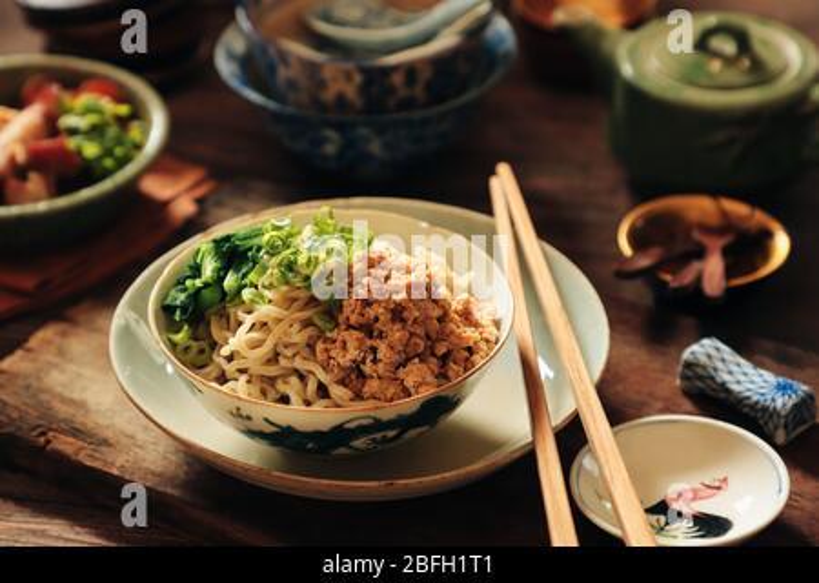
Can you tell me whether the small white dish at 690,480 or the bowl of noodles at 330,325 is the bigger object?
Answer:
bowl of noodles
